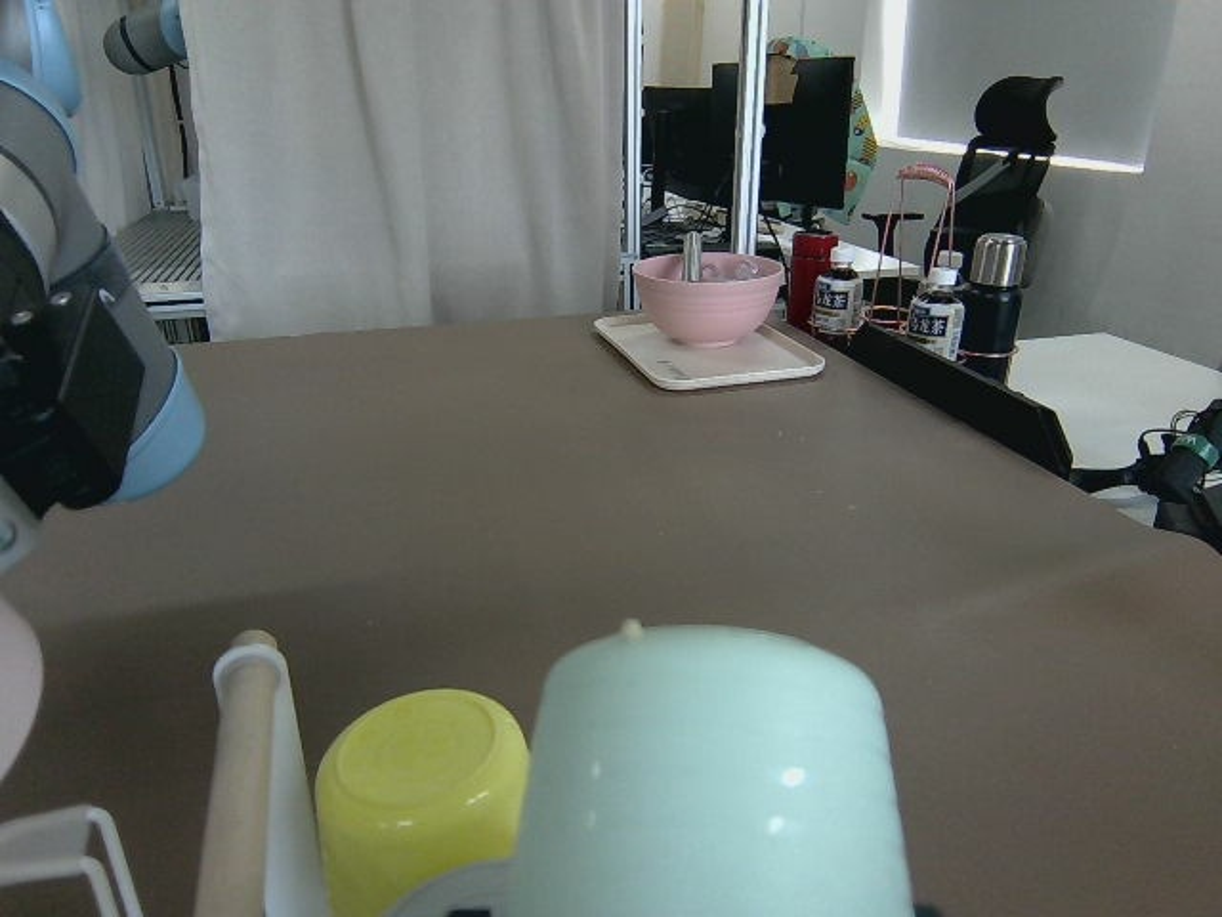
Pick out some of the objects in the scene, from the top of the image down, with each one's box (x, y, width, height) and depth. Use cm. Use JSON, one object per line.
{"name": "white curtain", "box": [181, 0, 443, 338], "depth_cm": 169.6}
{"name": "red can", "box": [787, 231, 51, 101], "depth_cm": 123.5}
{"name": "black thermos bottle", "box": [959, 233, 68, 151], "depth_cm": 107.0}
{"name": "white capped bottle", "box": [811, 245, 52, 101], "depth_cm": 118.9}
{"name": "pink bowl", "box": [632, 252, 151, 96], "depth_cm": 109.5}
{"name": "white capped bottle", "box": [907, 267, 57, 94], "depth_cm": 105.0}
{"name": "white rectangular tray", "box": [594, 315, 231, 75], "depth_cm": 111.2}
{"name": "mint green cup", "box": [508, 623, 405, 294], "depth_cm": 12.2}
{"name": "white dish rack", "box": [0, 630, 330, 287], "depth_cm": 19.7}
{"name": "yellow cup", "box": [315, 690, 214, 227], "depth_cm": 22.9}

